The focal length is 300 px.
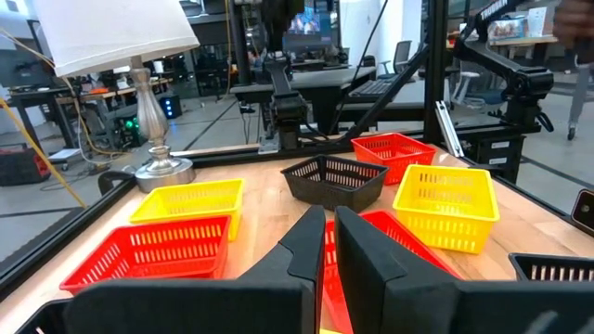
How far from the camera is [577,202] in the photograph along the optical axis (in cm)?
37.4

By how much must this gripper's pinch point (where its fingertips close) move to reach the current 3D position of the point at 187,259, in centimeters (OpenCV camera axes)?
(-15.4, 9.7, 27.8)

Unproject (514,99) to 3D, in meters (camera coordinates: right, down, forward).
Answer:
(0.541, -0.177, 0.748)

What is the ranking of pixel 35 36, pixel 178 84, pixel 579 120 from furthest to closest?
pixel 178 84, pixel 579 120, pixel 35 36

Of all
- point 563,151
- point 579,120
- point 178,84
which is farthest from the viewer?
point 178,84

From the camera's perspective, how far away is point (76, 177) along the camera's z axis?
353.5 cm

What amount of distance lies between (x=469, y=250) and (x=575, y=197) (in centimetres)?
236.1

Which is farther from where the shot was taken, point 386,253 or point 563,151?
point 563,151

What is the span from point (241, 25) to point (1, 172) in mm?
4024

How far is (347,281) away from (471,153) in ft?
2.704

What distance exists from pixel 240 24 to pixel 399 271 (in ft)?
3.852

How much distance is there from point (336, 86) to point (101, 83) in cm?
457.7

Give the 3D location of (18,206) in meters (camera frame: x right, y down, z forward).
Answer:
(-2.736, 0.355, 2.894)

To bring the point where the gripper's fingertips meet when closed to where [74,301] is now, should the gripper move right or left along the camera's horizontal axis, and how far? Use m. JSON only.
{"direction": "left", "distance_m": 0.036}

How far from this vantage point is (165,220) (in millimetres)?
387

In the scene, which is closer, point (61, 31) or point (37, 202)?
point (61, 31)

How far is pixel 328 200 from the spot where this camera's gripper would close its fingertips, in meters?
0.371

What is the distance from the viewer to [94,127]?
398.2 centimetres

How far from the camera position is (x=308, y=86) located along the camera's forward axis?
1023 mm

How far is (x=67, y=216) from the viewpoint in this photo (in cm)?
257.4

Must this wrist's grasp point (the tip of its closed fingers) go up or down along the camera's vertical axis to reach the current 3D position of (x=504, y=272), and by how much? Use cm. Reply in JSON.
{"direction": "down", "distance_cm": 9.1}

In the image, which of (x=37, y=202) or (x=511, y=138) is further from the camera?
(x=37, y=202)

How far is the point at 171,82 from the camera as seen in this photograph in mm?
6106

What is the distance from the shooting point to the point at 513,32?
2.982 meters

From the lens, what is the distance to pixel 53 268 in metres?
0.406

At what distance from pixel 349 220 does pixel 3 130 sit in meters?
5.557

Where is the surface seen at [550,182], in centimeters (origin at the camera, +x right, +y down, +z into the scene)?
(189.9, 9.4, 224.6)
